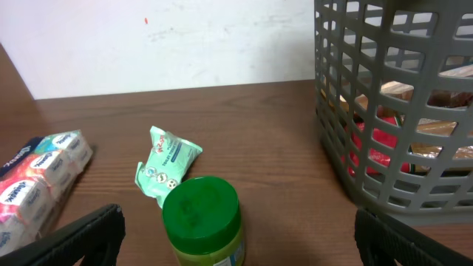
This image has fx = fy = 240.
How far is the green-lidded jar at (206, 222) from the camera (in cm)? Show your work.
Real span ≈ 6.2 cm
Endpoints: (165, 226), (241, 219)
Apparent span = √((241 - 165)² + (226 - 219)²) = 76 px
Distance = focal length × real span / apparent span = 240 × 6.2 / 76 = 19.6 cm
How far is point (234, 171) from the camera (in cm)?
35.7
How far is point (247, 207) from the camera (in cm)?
29.9
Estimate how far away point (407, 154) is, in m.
0.194
